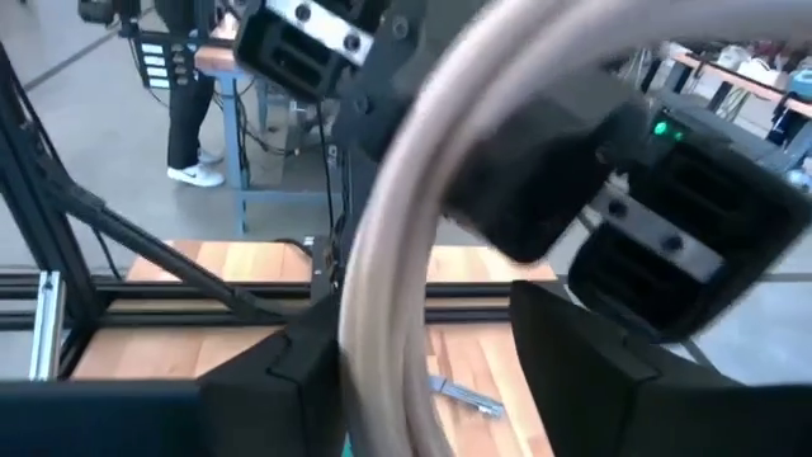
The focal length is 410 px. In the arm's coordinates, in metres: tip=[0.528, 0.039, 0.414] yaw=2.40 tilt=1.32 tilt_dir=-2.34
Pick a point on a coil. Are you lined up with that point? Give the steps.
Coil: at (379, 254)
Where the gripper would land, going straight down: (444, 297)
Error right in the picture: about -0.018 m
Error up in the picture: about -0.018 m, after correcting for the viewing angle (in raw pixels, the point is above the landing spot)
Picture right, in the arm's axes = (cos(yaw), sin(yaw)) = (cos(2.40), sin(2.40)) = (-0.737, 0.675)
Picture up, in the arm's axes = (-sin(yaw), cos(yaw)) = (-0.675, -0.737)
Move = error right * picture right + error up * picture up = -0.018 * (-0.737, 0.675) + (-0.018) * (-0.675, -0.737) = (0.025, 0.001) m
Goal = tip + move = (0.528, 0.039) + (0.025, 0.001) = (0.553, 0.040) m
Distance to move = sqrt(0.025^2 + 0.001^2) = 0.025 m
Lined up (within 0.02 m)? 0.025 >= 0.02, so no
